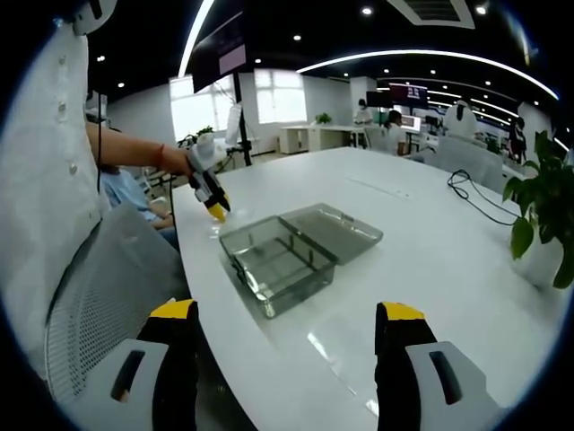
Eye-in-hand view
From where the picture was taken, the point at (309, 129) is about 383.4 cm away.
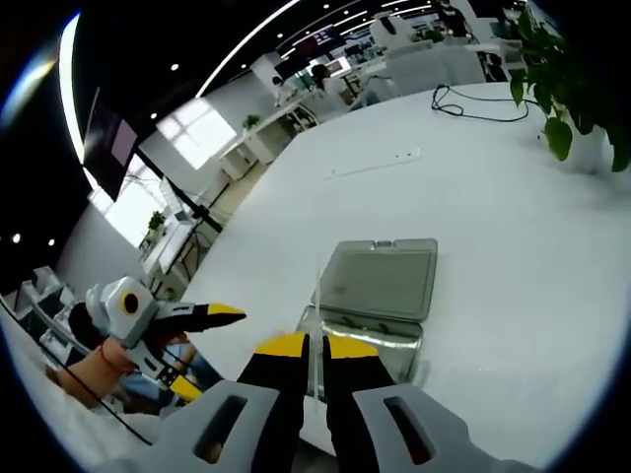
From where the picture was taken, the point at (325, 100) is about 165.9 cm away.
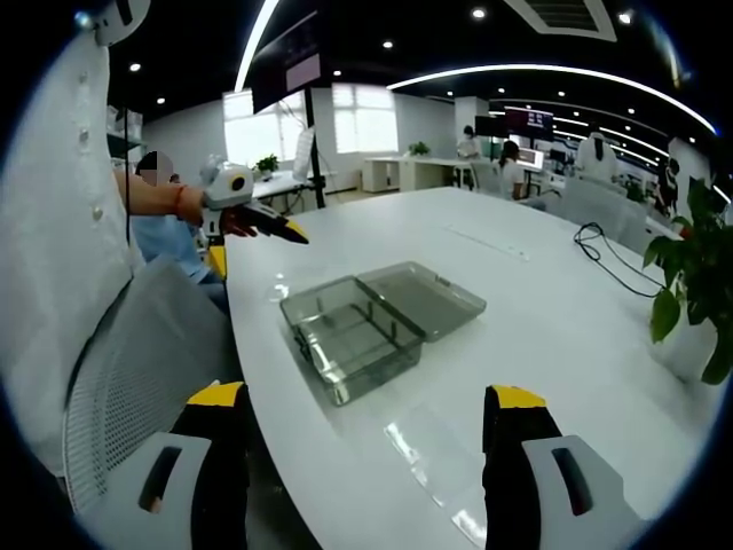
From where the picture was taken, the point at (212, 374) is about 24.2 cm away.
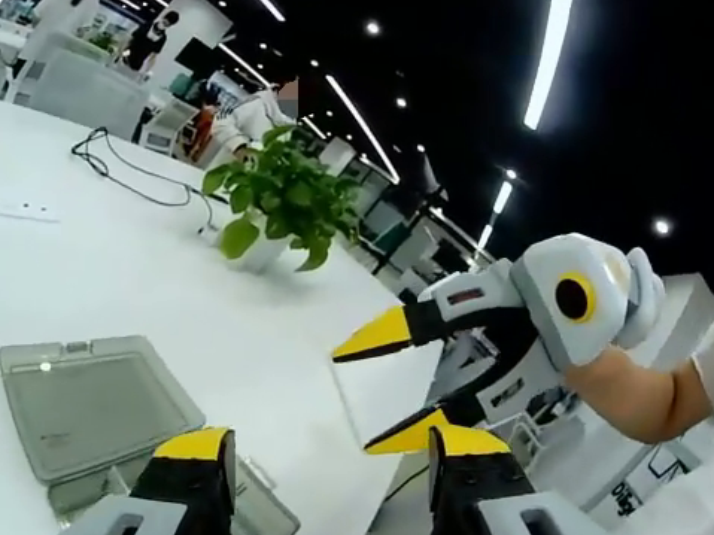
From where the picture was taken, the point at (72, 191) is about 37.1 cm away.
